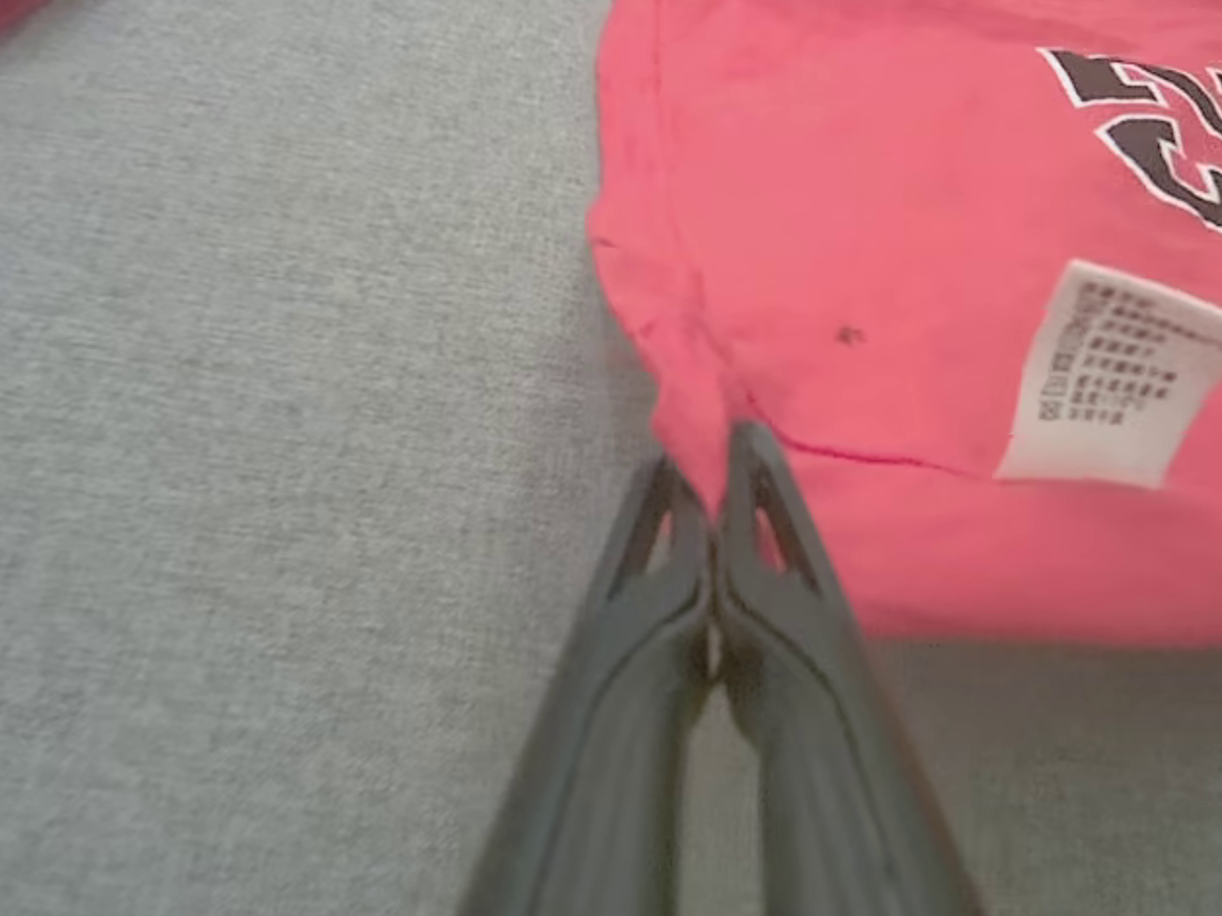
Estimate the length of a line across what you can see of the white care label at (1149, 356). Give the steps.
Actual span ≈ 2.7 cm
Edge pixels: (1105, 480), (1173, 289)
Span in pixels = sqrt((1173 - 1105)^2 + (480 - 289)^2) = 203 px
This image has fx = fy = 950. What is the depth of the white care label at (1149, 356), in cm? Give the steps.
Depth = focal length * actual span / span in pixels = 950 * 2.7 / 203 = 12.6 cm
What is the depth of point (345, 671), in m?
0.159
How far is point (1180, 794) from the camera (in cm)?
18.2
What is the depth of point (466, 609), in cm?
16.8
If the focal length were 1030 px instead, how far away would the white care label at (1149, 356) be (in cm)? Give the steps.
Depth = focal length * actual span / span in pixels = 1030 * 2.7 / 203 = 13.7 cm
